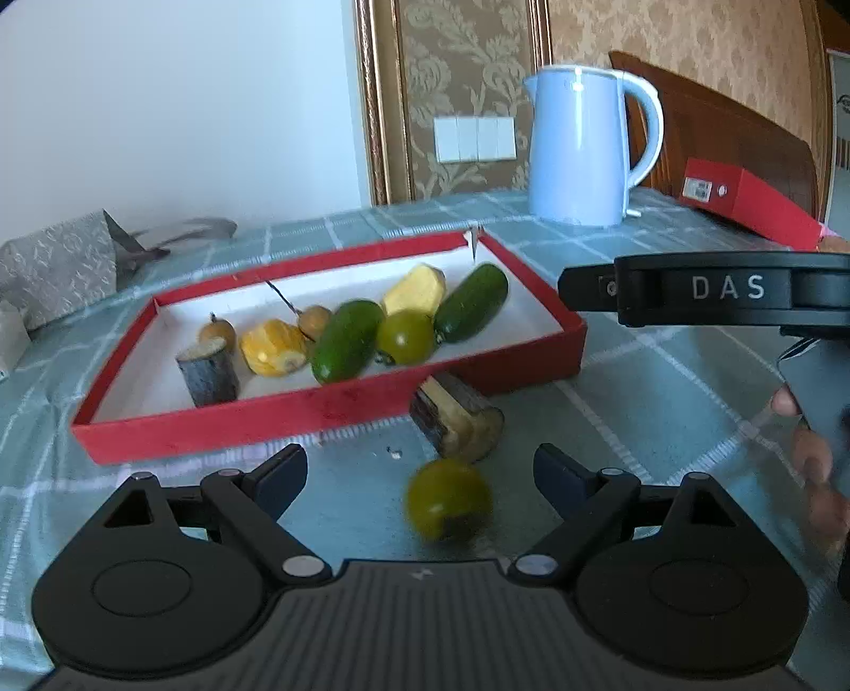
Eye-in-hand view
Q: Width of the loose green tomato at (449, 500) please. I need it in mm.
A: 34 mm.
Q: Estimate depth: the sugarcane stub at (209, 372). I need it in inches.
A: 8.3 in.
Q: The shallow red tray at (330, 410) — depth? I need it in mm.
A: 196 mm.
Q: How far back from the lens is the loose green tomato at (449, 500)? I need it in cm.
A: 13.7 cm.
